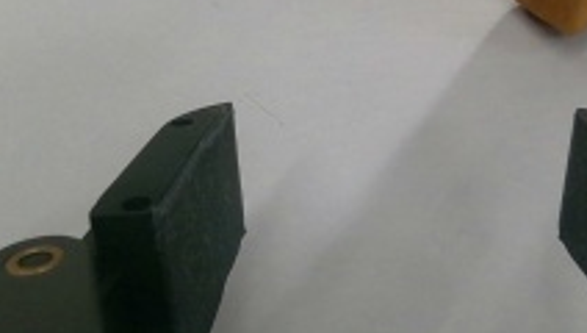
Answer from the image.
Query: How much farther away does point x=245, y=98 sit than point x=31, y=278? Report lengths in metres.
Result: 0.071
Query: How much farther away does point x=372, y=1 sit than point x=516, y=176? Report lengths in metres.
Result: 0.023
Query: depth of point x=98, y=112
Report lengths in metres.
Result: 0.137
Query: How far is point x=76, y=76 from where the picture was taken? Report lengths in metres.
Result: 0.141
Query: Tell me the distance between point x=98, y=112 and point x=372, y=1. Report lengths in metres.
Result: 0.073
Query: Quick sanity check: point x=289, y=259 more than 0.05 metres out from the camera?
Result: yep
